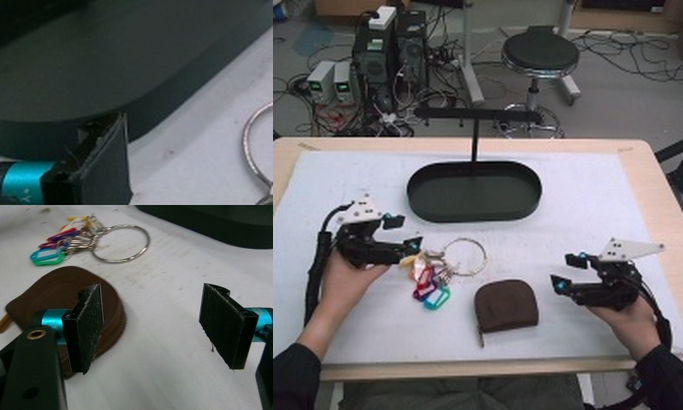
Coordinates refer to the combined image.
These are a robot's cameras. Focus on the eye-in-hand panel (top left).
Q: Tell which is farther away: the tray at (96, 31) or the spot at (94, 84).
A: The tray at (96, 31)
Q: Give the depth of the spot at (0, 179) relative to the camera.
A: 8.6 cm
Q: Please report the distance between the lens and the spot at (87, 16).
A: 31.4 cm
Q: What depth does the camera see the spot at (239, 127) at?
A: 21.7 cm
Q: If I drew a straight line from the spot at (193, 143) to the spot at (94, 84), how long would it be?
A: 8.0 cm
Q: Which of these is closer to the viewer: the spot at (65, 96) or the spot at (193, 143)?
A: The spot at (193, 143)
